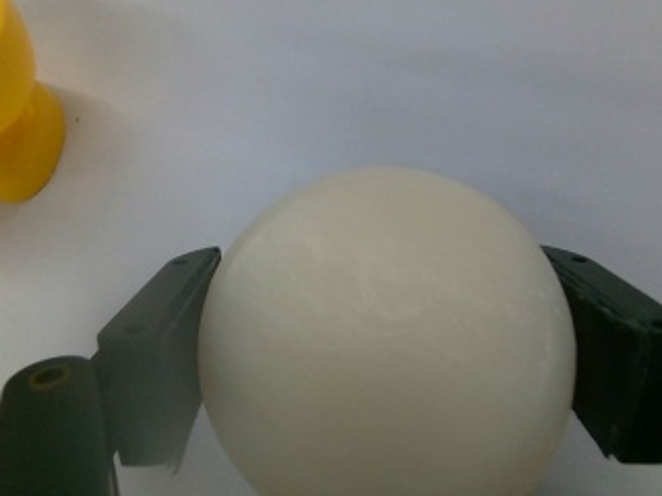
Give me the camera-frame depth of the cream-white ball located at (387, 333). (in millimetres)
69
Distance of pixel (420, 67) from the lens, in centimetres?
16.5
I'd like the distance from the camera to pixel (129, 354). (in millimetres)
66
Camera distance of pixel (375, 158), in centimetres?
15.4
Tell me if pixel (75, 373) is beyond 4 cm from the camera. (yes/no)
yes
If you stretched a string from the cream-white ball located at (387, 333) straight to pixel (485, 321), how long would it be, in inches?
0.6
